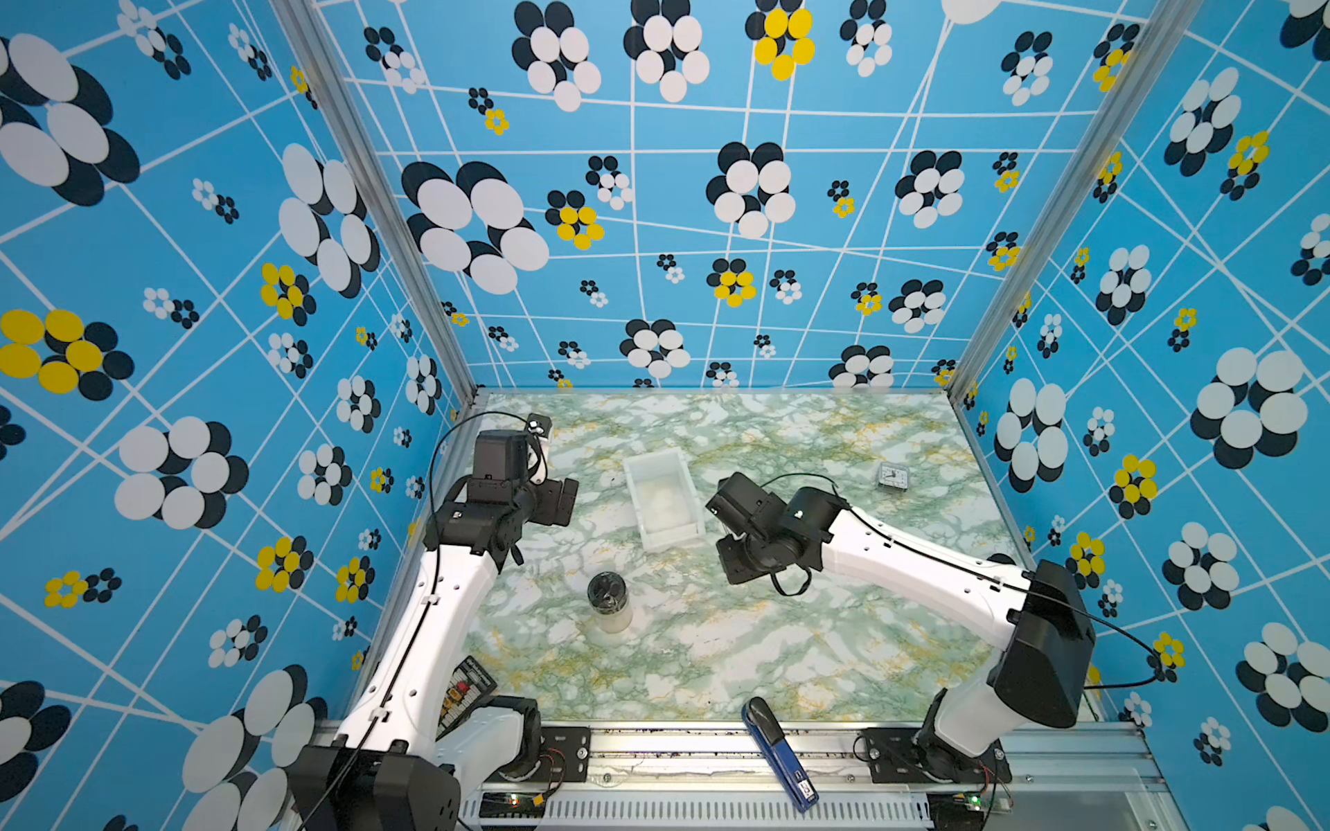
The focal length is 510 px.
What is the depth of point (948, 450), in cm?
111.2
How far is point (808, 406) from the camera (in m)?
1.197
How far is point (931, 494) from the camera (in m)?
1.042
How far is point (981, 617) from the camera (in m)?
0.451
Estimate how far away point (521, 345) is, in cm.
117.5
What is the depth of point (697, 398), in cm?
121.6
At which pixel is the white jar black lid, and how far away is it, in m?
(607, 593), 0.797 m
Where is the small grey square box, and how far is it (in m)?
(896, 476), 1.041 m
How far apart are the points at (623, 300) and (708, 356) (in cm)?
24.4
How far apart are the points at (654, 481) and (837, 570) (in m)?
0.578
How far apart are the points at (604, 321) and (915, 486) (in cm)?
73.8
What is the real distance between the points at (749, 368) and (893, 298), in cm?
34.7
